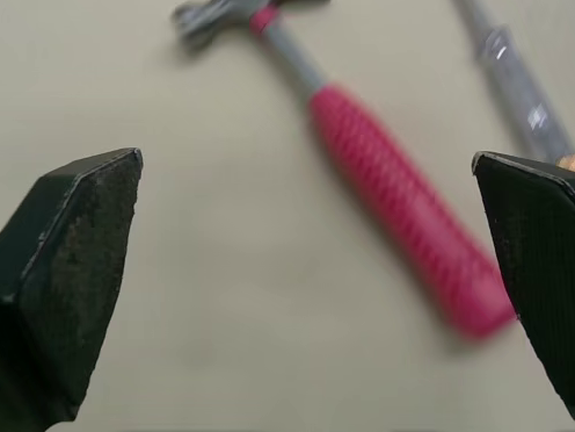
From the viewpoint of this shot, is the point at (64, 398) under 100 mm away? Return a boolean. true
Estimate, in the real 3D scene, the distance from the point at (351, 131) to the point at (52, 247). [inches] 4.9
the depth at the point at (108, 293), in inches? 3.1
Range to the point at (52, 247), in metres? 0.060
